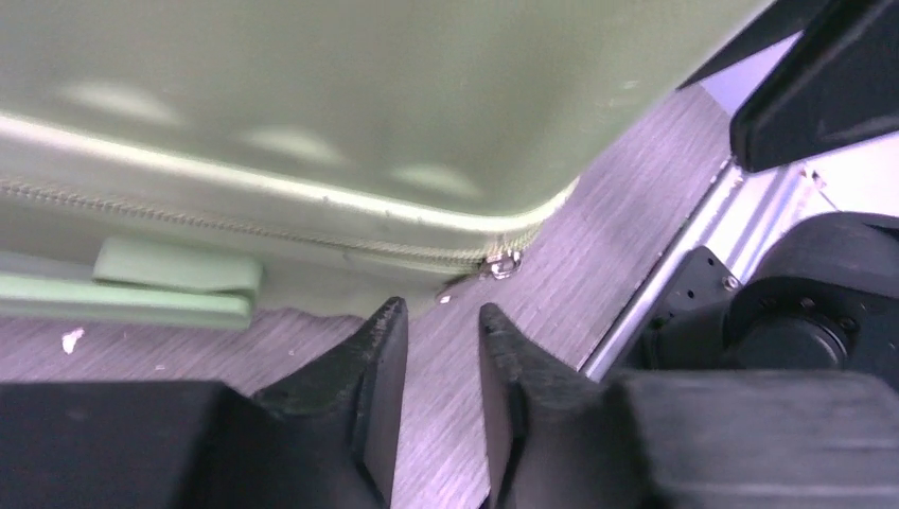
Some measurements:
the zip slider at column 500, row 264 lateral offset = Right by 1.7 cm.
